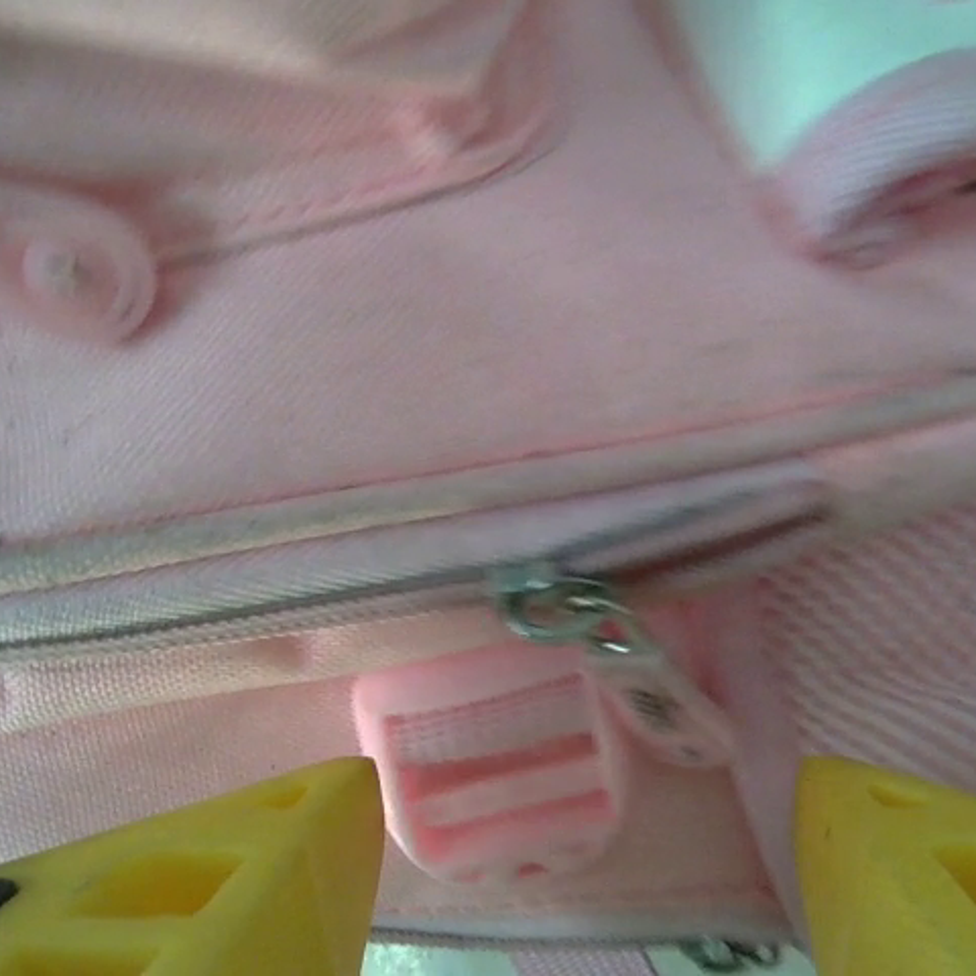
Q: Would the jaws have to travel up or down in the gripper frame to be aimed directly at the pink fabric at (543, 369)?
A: up
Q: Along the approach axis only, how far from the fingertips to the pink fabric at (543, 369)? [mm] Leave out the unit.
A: 38
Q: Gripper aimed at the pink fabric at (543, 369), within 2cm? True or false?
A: false
